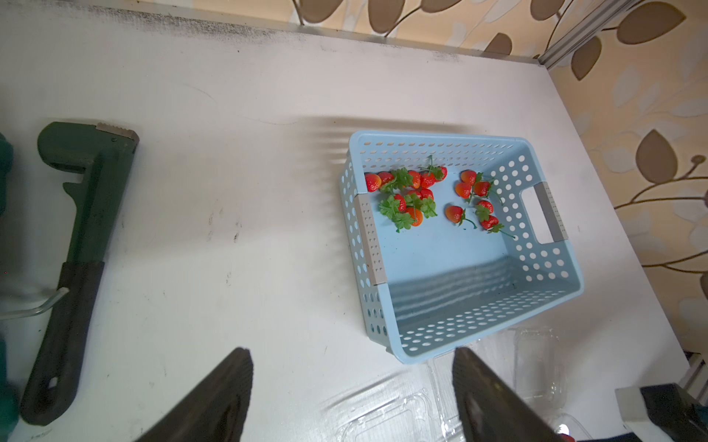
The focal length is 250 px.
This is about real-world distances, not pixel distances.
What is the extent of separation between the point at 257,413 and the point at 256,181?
0.714 ft

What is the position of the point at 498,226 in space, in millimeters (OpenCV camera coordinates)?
(231, 12, 392)

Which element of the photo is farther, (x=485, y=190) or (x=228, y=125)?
(x=485, y=190)

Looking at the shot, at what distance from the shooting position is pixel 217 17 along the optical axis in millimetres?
338

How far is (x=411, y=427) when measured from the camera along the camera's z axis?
272 millimetres

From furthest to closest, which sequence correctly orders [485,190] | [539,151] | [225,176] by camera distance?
[539,151]
[485,190]
[225,176]

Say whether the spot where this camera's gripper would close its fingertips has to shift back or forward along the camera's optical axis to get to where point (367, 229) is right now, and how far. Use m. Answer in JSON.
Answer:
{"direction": "forward", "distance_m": 0.136}

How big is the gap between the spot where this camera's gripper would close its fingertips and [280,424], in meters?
0.200

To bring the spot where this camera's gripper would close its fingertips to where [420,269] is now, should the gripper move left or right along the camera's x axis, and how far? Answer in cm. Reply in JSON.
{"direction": "right", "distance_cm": 9.0}

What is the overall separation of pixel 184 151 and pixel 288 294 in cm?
18.3

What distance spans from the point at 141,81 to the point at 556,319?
2.124 ft

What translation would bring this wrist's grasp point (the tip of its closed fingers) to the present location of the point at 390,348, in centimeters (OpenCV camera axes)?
(3.4, 6.1, 13.0)

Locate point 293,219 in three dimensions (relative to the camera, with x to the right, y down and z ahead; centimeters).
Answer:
(-6.9, 0.1, 28.9)

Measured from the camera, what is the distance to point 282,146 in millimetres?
310

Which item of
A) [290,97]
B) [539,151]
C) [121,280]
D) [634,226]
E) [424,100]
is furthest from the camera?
[634,226]

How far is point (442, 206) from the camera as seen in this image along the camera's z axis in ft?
1.225

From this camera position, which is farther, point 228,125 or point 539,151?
point 539,151

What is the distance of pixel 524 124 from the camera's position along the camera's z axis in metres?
0.531

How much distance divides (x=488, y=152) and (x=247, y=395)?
404 mm

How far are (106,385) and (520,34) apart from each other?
86.5 centimetres

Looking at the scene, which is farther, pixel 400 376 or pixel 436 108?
pixel 436 108

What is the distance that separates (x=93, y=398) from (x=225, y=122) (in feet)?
0.865

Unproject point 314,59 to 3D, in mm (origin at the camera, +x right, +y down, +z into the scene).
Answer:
(-57, -223, 370)

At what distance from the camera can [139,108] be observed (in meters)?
0.263

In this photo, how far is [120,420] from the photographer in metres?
0.195

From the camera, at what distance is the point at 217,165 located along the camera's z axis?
275mm

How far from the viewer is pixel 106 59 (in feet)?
0.869
